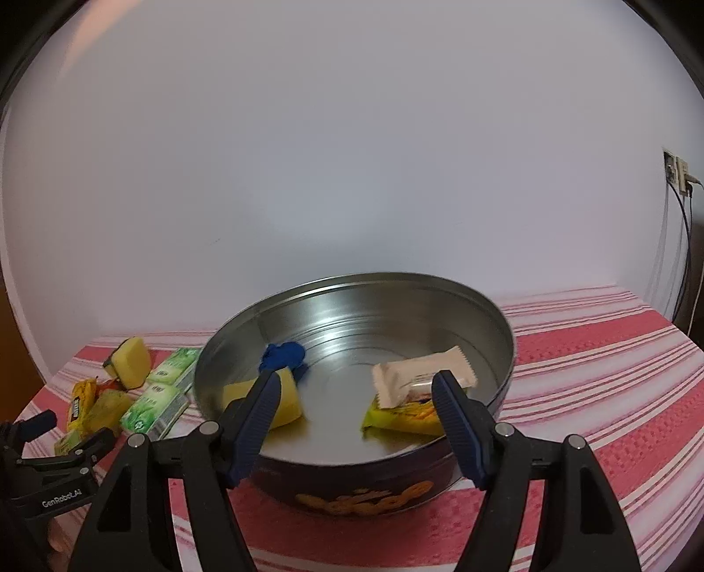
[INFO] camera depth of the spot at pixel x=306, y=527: 125mm
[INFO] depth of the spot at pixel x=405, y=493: 114mm
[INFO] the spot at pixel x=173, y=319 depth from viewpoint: 374mm
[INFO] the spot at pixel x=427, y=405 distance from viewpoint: 171mm
